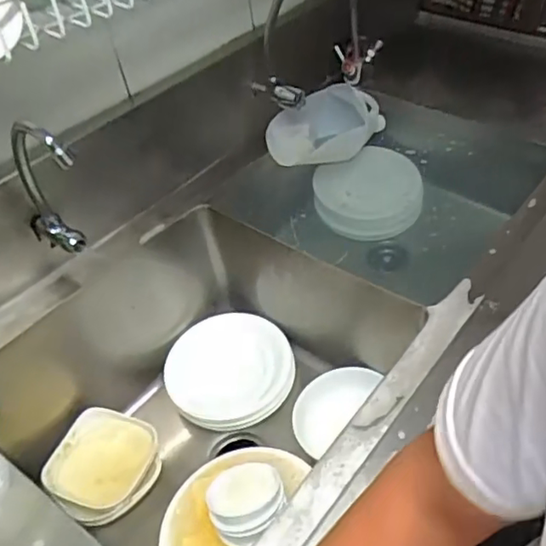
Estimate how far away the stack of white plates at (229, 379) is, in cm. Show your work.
Opposite edges: (163, 372), (295, 372)
Actual size ≈ 25.0 cm
Size in pixels = 295 - 163 = 132 px
Focal length ≈ 590 px
Depth = focal length · actual size / size in pixels = 590 · 25.0 / 132 = 111.7 cm
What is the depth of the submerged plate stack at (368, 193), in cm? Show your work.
Opposite edges: (313, 193), (424, 193)
Actual size ≈ 22.7 cm
Size in pixels = 424 - 313 = 111 px
Depth = focal length · actual size / size in pixels = 590 · 22.7 / 111 = 120.7 cm
